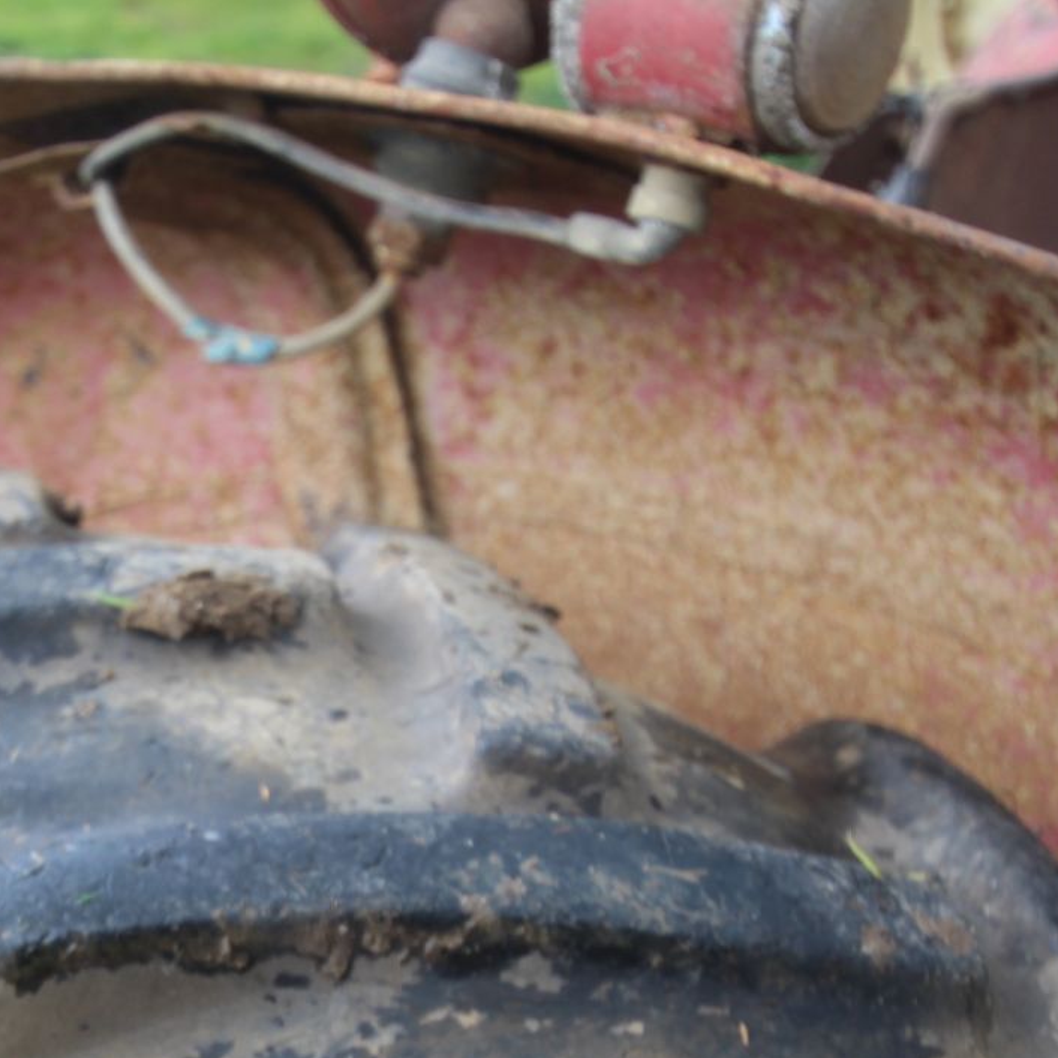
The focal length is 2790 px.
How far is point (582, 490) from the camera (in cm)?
97.3
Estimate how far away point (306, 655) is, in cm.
79.8
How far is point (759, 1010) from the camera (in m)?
0.693
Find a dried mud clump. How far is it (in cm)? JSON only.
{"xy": [210, 610], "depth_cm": 79.2}
